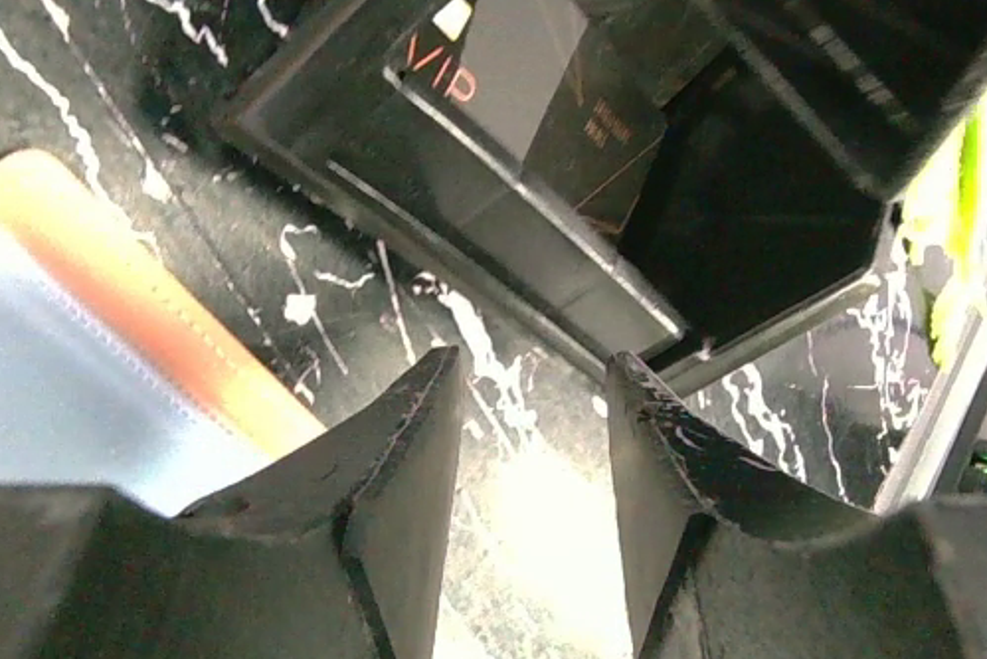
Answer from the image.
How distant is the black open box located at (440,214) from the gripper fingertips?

35 mm

